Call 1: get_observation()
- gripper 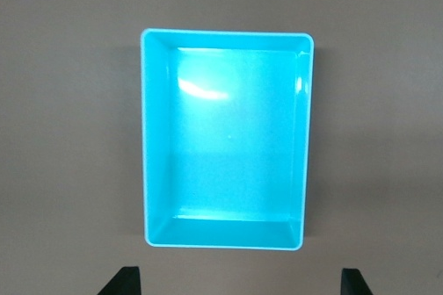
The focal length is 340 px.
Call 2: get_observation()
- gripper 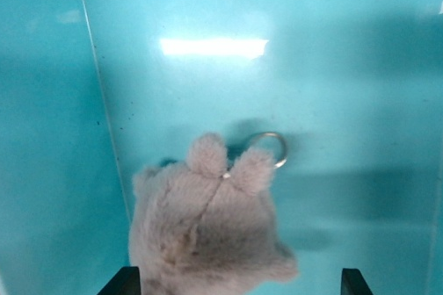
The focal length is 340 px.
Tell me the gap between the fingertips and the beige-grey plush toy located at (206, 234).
3.1 cm, roughly.
